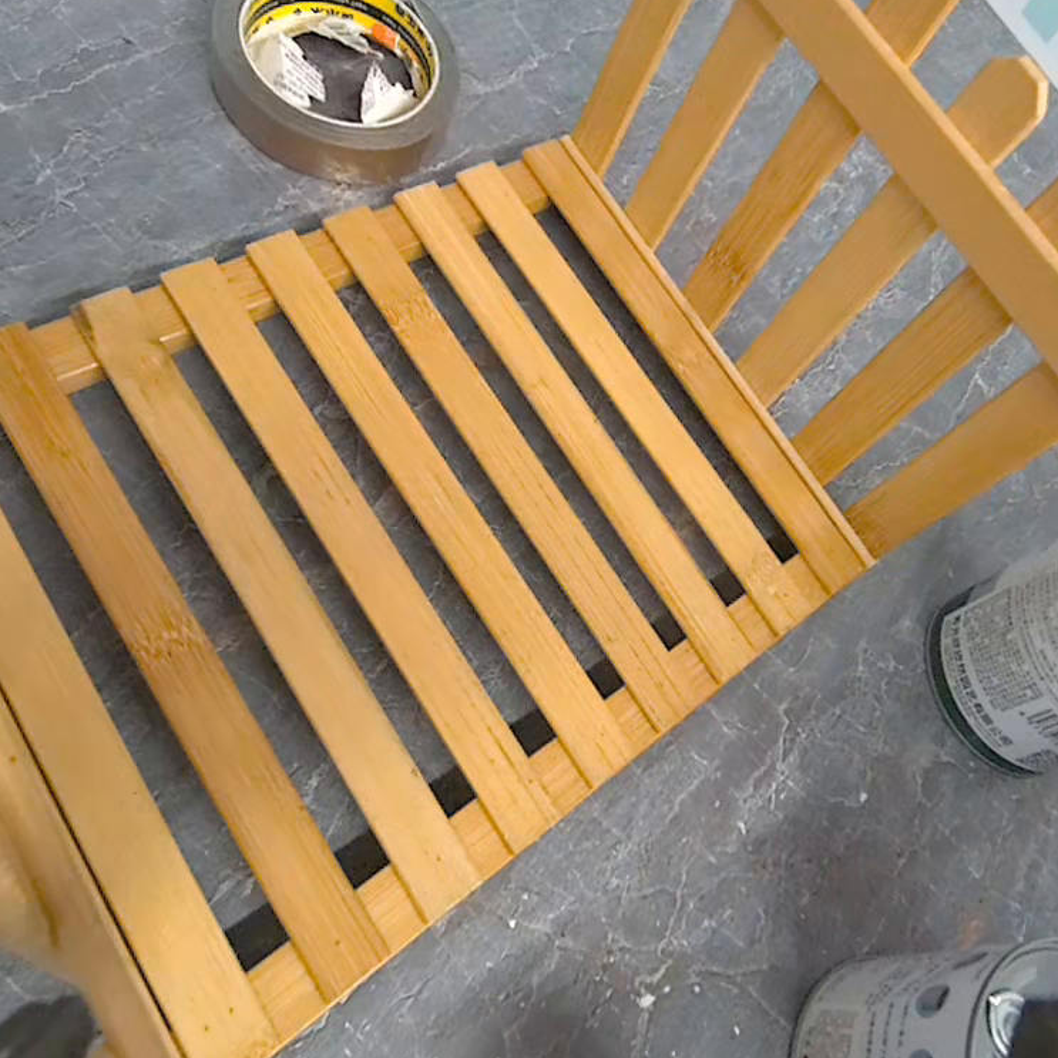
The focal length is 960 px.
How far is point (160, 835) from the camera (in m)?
0.25
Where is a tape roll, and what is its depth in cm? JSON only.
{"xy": [329, 47], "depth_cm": 40.1}
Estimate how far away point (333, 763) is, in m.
0.29
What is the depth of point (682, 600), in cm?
33.4
